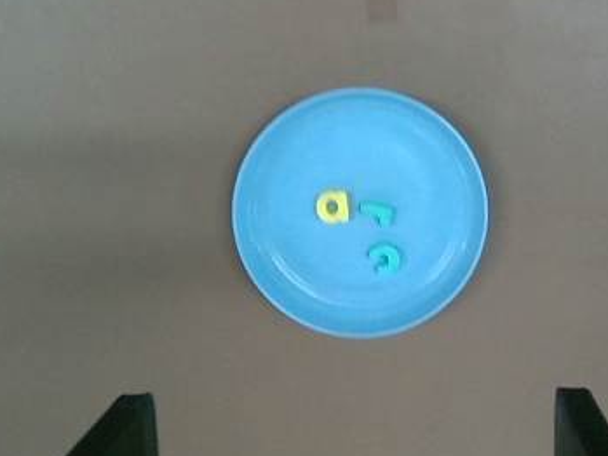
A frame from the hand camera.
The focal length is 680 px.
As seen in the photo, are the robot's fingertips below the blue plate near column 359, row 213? yes
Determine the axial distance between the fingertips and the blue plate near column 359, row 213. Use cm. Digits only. 38.0
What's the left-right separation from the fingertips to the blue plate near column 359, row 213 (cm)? left 2.5
